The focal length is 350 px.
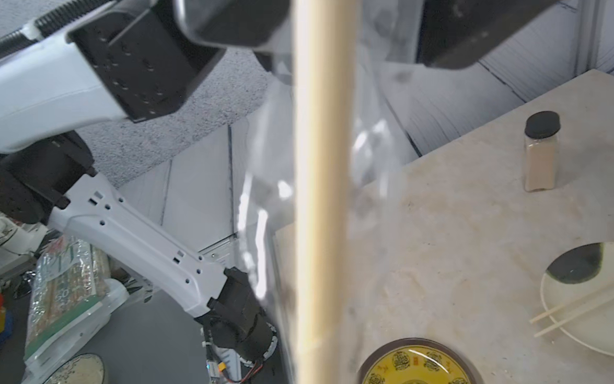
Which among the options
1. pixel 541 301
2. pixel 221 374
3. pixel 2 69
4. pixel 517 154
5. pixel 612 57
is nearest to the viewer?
pixel 2 69

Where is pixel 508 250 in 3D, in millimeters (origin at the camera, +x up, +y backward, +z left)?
(-80, -493, -291)

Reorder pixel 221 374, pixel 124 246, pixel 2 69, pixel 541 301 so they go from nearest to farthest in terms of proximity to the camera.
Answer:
pixel 2 69 < pixel 124 246 < pixel 541 301 < pixel 221 374

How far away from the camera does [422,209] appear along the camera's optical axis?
2.014 ft

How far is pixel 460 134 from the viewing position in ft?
2.51

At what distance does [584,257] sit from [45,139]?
2.002 ft

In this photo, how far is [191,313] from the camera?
0.43 meters

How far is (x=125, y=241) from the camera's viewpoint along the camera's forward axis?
0.38 meters

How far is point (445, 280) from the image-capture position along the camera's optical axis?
496mm

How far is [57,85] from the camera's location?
270 mm

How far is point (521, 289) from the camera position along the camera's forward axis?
444 mm

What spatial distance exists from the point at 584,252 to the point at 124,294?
0.80 meters

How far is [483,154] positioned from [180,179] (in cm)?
57.3

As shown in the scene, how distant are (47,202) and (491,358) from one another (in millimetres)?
510

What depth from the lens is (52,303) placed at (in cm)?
68.6

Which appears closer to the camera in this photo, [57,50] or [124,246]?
[57,50]

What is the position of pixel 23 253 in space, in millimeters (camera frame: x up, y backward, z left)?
(-177, -1064, 852)

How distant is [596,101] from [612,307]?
1.330 feet

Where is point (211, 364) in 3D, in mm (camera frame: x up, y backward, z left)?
(-259, -532, 153)

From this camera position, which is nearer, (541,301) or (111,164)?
(541,301)

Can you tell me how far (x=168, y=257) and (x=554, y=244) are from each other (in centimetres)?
50.8

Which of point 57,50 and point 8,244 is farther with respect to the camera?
point 8,244

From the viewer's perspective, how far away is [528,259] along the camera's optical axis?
0.47 metres
